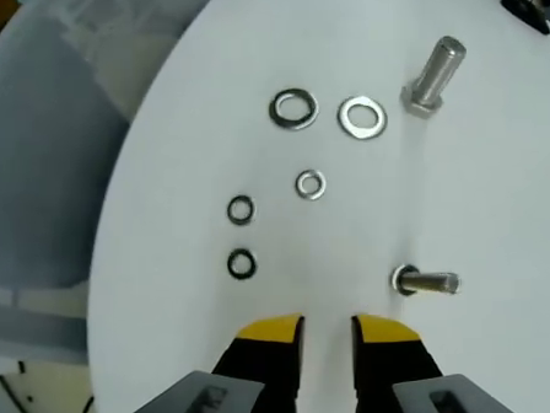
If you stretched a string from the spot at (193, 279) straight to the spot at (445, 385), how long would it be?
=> They're about 14.7 cm apart.
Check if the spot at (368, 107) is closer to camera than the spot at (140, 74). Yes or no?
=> Yes
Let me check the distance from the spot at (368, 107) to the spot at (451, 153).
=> approx 7.0 cm
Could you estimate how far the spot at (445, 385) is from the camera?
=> Its depth is about 4.7 cm.
